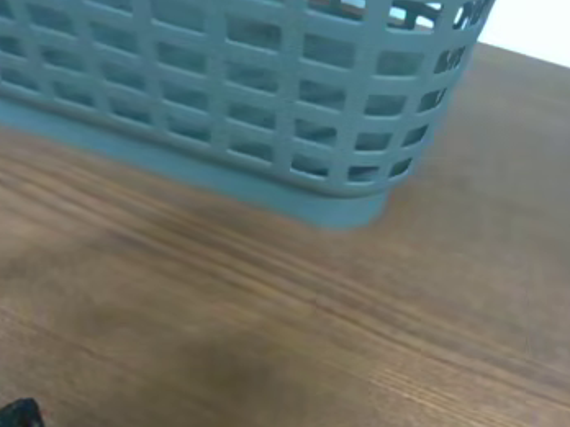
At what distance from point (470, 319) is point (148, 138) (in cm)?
22.1

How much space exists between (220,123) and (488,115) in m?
0.27

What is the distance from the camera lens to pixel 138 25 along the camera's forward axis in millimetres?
268

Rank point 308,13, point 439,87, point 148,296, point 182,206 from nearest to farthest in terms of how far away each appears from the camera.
point 308,13
point 439,87
point 148,296
point 182,206

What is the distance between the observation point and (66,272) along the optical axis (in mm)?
291

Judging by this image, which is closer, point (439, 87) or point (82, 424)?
point (82, 424)

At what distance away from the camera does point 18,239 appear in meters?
0.30

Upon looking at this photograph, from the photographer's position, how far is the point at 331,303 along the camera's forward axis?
0.29 meters

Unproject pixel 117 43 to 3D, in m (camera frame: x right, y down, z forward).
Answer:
(-0.089, -0.090, 0.289)

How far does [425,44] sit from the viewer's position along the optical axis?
0.765 feet

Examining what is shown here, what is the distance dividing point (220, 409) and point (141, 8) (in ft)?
0.63

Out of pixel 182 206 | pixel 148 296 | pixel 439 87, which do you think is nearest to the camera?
pixel 439 87

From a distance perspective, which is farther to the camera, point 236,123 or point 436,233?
point 436,233

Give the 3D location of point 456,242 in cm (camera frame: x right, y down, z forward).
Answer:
(11.1, 1.9, 33.8)

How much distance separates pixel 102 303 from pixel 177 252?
51mm

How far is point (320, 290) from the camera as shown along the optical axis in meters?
0.30

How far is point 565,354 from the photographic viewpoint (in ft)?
0.92

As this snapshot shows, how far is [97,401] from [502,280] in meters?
0.23

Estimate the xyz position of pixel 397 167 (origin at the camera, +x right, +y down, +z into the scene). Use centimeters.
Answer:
(6.6, -2.7, 30.9)

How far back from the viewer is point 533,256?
335 mm

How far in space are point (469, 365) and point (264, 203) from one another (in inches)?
6.18

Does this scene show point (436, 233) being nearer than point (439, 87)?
No

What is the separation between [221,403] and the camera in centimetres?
24.3
